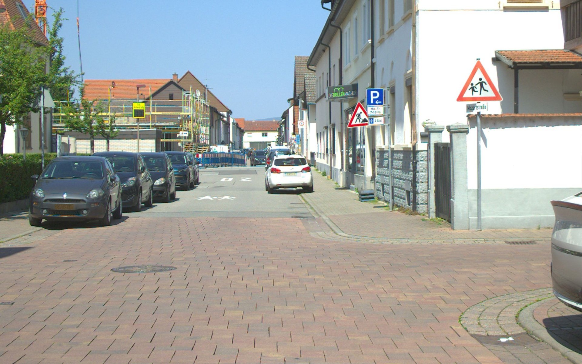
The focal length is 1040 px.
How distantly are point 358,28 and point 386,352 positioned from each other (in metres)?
34.5

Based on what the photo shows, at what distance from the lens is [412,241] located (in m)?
17.5

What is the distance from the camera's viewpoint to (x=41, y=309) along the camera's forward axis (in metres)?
10.3

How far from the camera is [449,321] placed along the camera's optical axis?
9.64m

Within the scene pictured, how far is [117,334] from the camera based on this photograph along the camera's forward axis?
8853 mm

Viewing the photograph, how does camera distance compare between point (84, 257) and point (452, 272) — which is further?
point (84, 257)

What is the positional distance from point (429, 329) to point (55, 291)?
4.35 m

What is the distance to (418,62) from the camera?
80.9 feet

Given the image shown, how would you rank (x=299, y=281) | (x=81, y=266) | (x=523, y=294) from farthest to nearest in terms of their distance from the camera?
1. (x=81, y=266)
2. (x=299, y=281)
3. (x=523, y=294)

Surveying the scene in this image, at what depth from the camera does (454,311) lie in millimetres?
10188

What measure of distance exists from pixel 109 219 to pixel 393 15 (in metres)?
11.9

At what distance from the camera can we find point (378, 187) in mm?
34514

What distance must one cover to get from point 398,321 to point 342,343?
1196mm

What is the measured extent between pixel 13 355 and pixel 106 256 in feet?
23.3

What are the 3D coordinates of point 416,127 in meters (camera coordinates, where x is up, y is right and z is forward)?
(1.21, 3.07, 24.97)

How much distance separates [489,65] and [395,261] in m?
6.14

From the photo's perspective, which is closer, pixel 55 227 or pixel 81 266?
pixel 81 266

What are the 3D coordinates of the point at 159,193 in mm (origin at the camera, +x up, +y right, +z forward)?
(-453, -3773, 30319)

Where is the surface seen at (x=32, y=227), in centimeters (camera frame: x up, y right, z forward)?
(-101, -536, 2174)

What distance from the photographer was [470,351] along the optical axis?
8.38 meters

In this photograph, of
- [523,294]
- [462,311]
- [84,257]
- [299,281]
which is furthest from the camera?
[84,257]

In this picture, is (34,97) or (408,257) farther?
(34,97)

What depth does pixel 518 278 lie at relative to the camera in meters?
12.2
